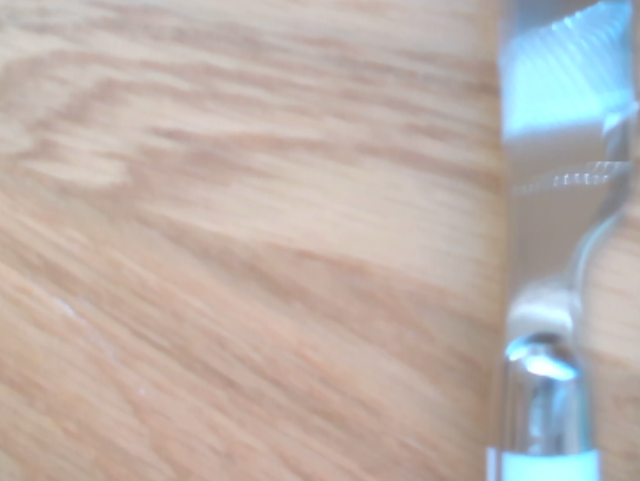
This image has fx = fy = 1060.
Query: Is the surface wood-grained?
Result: Yes, it has wood grain.
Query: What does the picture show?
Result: It shows part of a shiny metal table knife lying on a light brown wood-grain surface.
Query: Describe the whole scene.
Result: A light brown surface with flowing wood grain fills most of the view. Along the right side lies a shiny metal knife, with its blade towards the top and the start of a pale handle at the bottom. The image is somewhat blurry, and the blade reflects bluish light.
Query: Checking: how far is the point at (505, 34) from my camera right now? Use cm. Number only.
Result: 13.9
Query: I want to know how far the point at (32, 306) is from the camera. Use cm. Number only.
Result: 14.3
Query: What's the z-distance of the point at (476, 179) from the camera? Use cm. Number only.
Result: 14.1
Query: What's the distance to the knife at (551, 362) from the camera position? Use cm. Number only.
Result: 14.0
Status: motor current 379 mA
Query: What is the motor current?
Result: The motor current is 379 mA.
